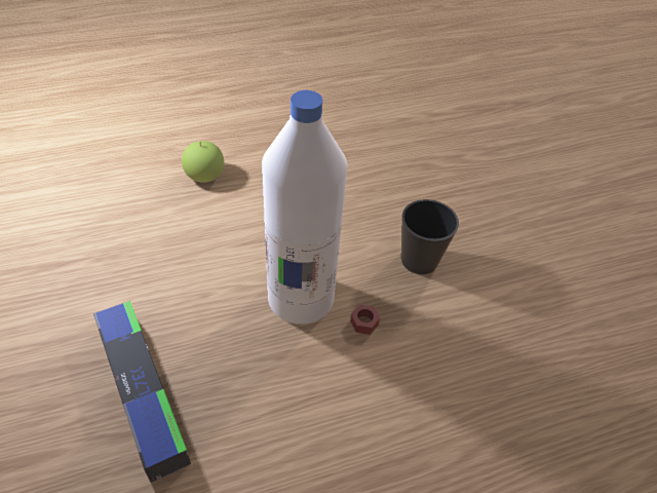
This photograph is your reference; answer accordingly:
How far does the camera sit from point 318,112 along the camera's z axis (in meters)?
0.55

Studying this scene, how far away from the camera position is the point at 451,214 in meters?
0.78

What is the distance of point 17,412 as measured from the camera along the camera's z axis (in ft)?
2.15

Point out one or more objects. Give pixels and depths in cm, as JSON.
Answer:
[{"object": "box", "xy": [142, 392], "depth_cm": 63.7}, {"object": "bottle", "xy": [303, 213], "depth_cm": 59.7}, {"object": "nut", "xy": [364, 326], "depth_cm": 73.5}, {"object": "cup", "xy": [427, 226], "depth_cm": 82.0}]

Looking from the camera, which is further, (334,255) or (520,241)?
(520,241)

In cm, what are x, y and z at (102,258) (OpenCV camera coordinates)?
(-31.3, 1.6, 80.5)

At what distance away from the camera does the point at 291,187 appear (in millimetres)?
575

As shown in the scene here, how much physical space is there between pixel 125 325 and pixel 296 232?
24.4 centimetres

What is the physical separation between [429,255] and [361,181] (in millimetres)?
213

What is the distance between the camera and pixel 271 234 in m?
0.65

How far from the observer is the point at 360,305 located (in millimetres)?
755

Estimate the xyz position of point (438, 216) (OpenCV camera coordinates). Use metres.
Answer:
(0.150, -0.041, 0.802)

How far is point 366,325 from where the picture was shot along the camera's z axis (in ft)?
2.42

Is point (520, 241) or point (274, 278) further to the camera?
point (520, 241)

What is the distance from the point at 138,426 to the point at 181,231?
314mm

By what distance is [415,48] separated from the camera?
1.20 m

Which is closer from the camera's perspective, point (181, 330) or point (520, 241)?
point (181, 330)

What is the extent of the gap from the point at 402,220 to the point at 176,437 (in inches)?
14.96
